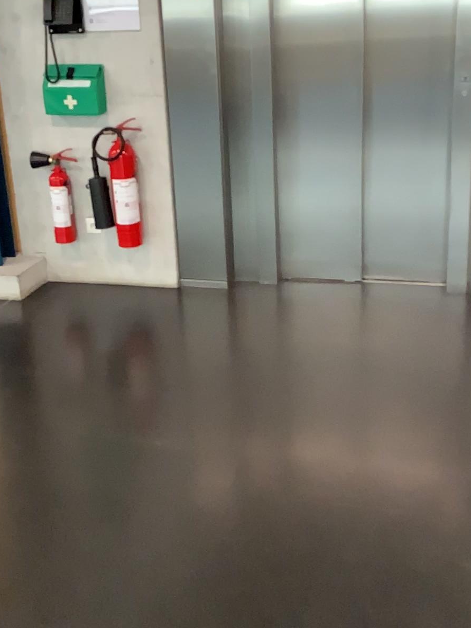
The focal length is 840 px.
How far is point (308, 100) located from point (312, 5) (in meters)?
0.47

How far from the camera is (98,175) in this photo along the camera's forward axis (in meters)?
4.48

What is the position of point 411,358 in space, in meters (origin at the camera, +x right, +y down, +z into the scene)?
(0.76, 0.19, 3.65)

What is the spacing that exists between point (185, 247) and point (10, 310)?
97 centimetres

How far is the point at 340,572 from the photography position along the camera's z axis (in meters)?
2.41

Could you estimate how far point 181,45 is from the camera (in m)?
4.09

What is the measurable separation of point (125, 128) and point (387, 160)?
138 cm

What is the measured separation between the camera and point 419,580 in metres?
2.37

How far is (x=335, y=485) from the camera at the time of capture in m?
2.80

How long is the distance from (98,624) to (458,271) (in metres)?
2.84

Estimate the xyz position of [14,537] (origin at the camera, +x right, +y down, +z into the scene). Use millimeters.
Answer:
(-672, 675, 2632)

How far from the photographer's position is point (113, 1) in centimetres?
407

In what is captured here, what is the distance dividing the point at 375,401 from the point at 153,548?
1148 mm

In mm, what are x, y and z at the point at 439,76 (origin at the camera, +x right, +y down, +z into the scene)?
(1016, -1181, 4092)

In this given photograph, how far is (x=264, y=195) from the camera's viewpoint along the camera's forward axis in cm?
443

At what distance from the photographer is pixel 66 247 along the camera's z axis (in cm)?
468

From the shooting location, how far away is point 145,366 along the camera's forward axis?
3.70 meters

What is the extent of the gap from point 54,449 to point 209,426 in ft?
1.87
